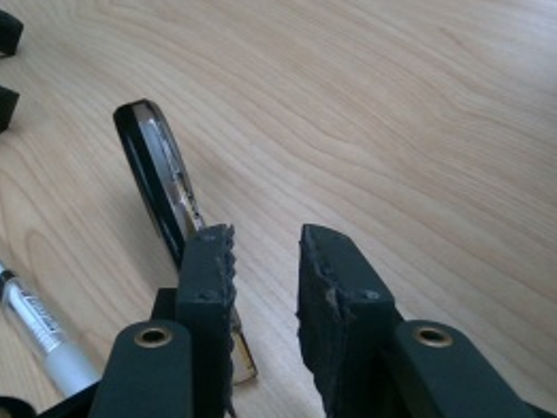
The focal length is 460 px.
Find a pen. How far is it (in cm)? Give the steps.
Location: (73, 372)
Edge pixels: (5, 312), (31, 290)
Size in pixels = √((31 - 5)² + (312 - 290)²) = 34 px
Actual size ≈ 1.1 cm
Depth = focal length · actual size / size in pixels = 460 · 1.1 / 34 = 14.9 cm
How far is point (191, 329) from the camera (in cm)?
7.6
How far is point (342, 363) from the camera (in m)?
0.077
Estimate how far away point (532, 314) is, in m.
0.137
